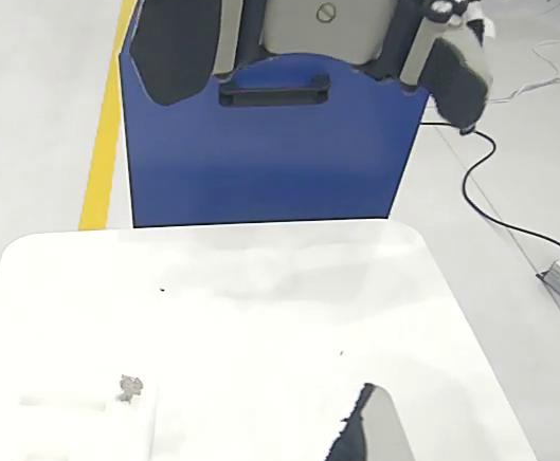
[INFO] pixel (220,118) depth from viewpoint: 78.2 cm
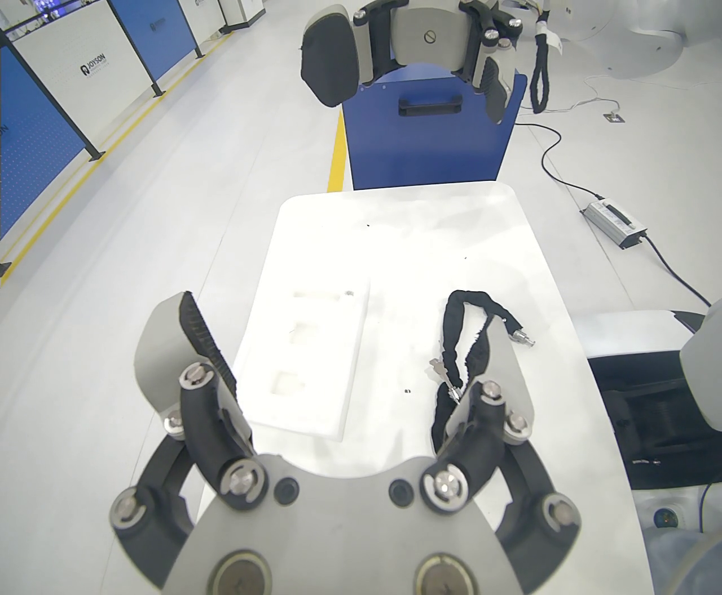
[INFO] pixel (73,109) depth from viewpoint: 228.0 cm
